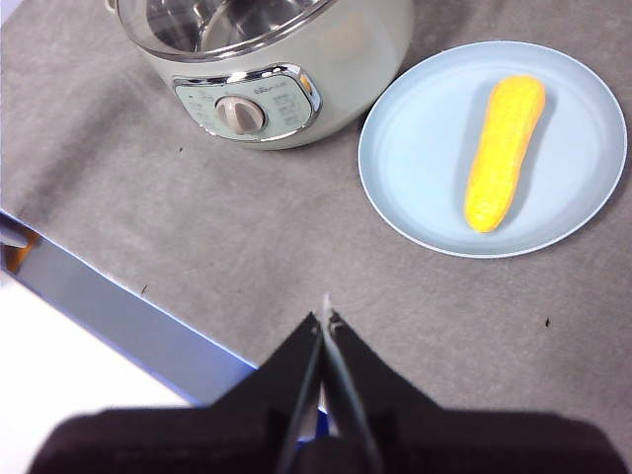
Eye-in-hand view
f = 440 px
(1) How much distance separates the camera from the plate @ (416, 148)?
Solution: Approximately 39.6 centimeters.
